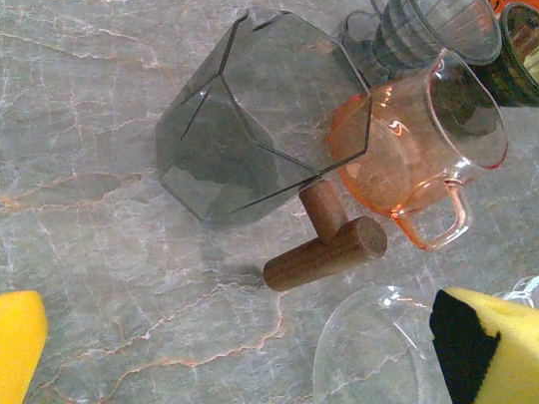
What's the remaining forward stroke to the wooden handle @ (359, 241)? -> approximately 67 millimeters
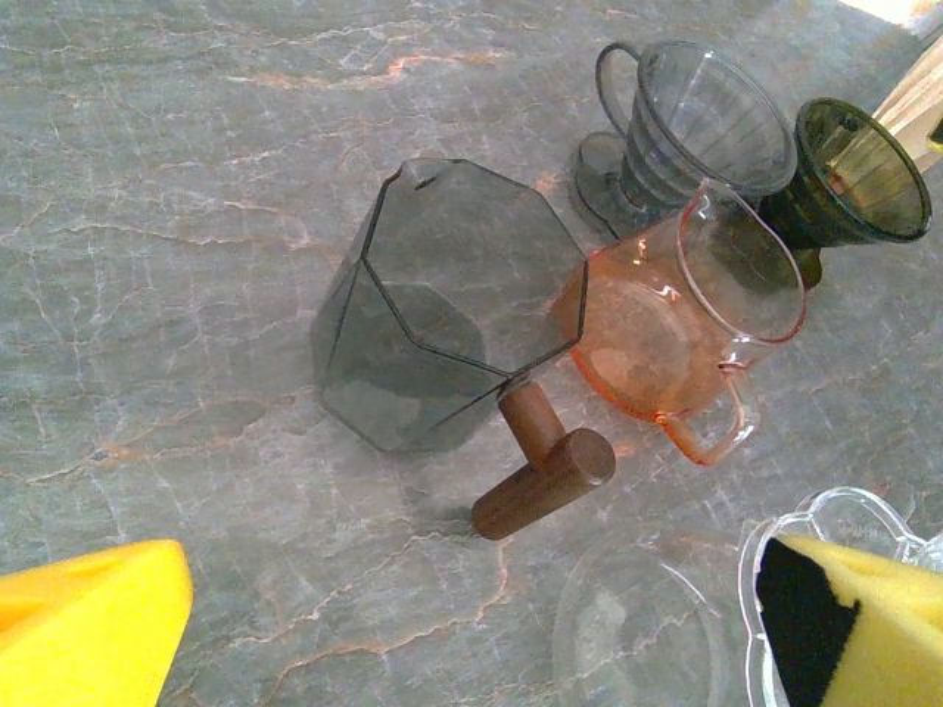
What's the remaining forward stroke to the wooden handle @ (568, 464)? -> approximately 81 millimeters
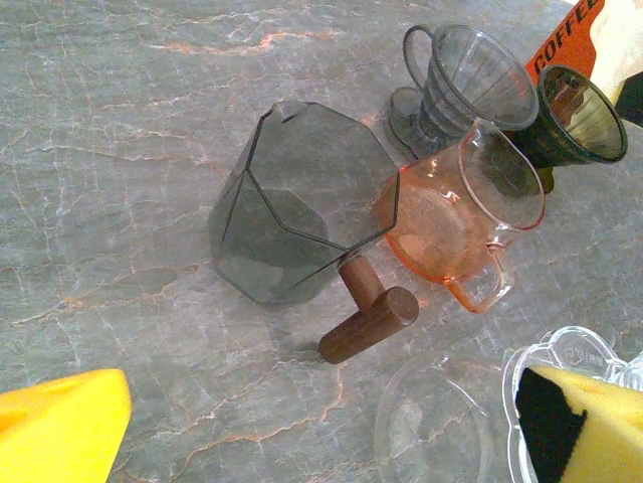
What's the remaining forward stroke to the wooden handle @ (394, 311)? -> approximately 81 millimeters
